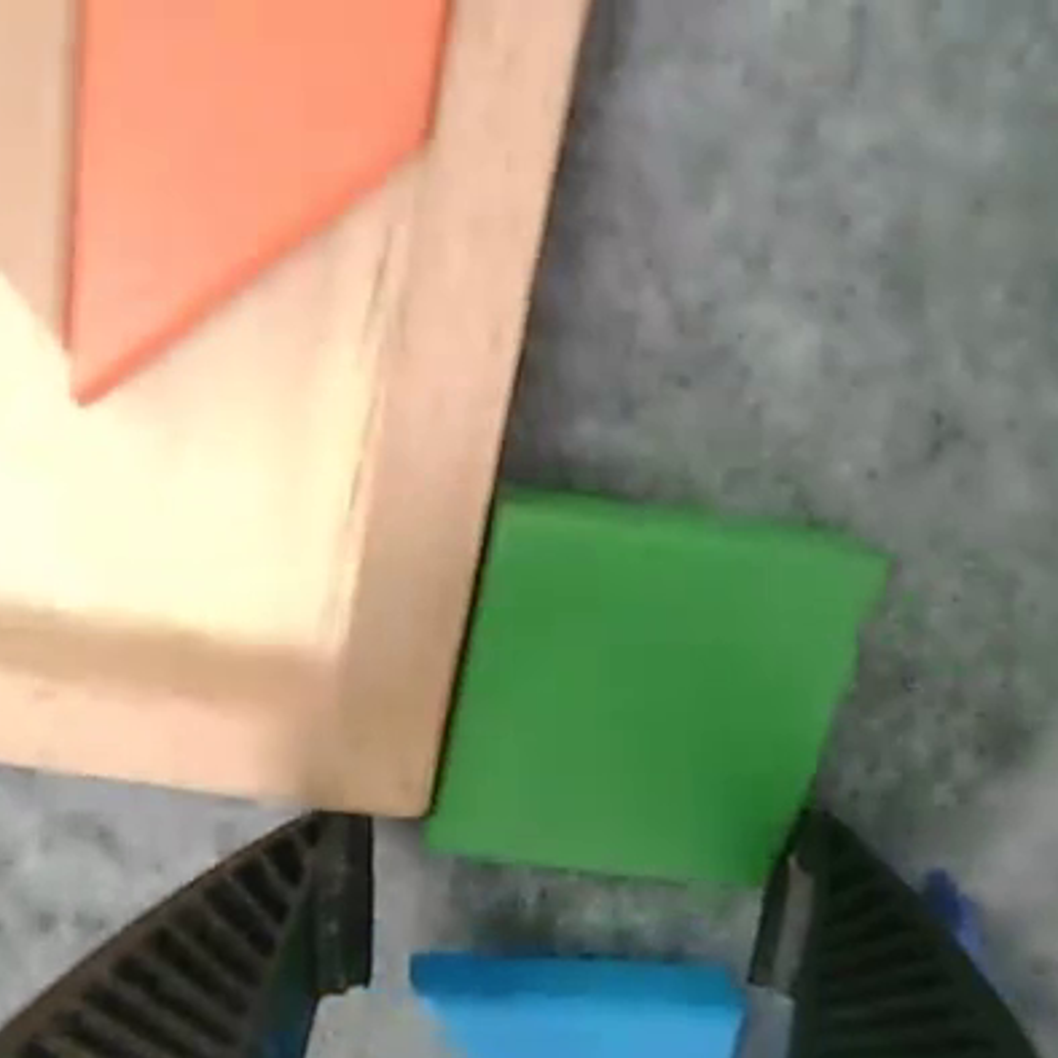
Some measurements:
Q1. Treated as a south-up map, would the blue triangle lie to the south of the green square?
A1. no

Q2. If the photo were a map with north at the top, would the green square be north of the blue triangle?
A2. yes

